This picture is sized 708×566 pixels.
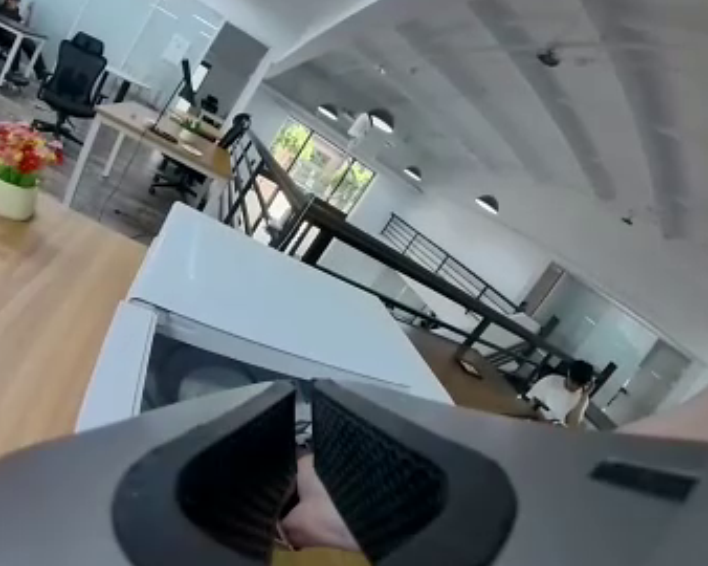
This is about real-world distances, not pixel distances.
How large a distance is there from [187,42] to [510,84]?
14.547 ft

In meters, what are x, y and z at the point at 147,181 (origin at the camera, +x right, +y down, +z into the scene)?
(-2.026, -0.954, 2.588)

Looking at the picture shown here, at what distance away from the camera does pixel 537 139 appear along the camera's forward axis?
4.042 metres

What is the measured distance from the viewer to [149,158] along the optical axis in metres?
3.044

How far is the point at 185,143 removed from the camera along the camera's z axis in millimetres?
1775

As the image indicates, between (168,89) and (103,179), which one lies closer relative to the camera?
(103,179)

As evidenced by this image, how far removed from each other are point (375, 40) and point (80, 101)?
3944mm

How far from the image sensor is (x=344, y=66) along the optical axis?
189.67 inches

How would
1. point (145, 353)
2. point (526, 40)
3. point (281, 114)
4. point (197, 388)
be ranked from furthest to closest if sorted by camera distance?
point (281, 114) → point (526, 40) → point (197, 388) → point (145, 353)

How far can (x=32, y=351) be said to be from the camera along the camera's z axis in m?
0.305

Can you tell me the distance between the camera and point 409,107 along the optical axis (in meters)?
5.206

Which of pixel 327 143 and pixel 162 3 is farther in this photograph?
pixel 327 143

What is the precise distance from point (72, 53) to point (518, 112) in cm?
519.2

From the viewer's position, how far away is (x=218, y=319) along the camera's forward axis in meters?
0.277

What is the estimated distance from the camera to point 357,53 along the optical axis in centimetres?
434.5

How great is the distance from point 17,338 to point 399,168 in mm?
6370

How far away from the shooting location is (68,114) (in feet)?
5.865

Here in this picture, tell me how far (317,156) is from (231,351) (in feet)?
18.843

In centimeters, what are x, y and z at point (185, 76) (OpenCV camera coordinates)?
(-100.0, -122.9, 146.7)

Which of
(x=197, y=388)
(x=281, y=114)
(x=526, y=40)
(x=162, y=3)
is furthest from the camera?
(x=281, y=114)

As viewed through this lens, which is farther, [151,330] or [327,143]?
[327,143]

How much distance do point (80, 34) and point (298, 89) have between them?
396.4 centimetres

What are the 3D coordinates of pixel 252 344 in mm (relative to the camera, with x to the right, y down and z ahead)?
(-95, 61, 292)
